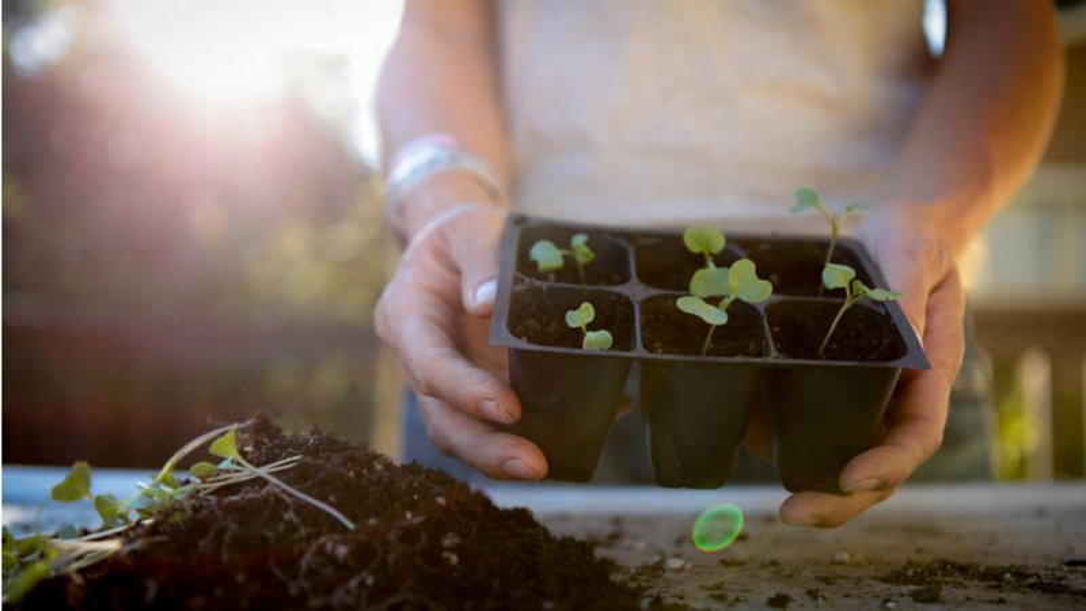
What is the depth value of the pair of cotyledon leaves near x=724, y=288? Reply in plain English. Looking through the camera, the pair of cotyledon leaves near x=724, y=288 is about 27.5cm away.
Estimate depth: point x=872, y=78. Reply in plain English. Point x=872, y=78 sits 44.2cm from the camera.
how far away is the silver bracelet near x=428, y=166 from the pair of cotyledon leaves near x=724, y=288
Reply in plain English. Measured in 3D, the distance from the pair of cotyledon leaves near x=724, y=288 to the silver bracelet near x=428, y=166 is 20.2cm.
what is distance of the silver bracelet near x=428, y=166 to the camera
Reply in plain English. In camera coordinates, the silver bracelet near x=428, y=166 has a depth of 41.0cm.
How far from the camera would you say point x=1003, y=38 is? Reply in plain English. The camera is separated from point x=1003, y=38 by 40.2cm.
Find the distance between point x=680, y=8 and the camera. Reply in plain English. Point x=680, y=8 has a depth from the camera of 43.4cm.
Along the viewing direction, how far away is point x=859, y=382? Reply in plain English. From where the picture was taken, point x=859, y=382 is about 25.6cm away.
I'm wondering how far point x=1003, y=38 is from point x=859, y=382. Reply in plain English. The straight-line distance between point x=859, y=382 and point x=1003, y=38 is 26.8cm.
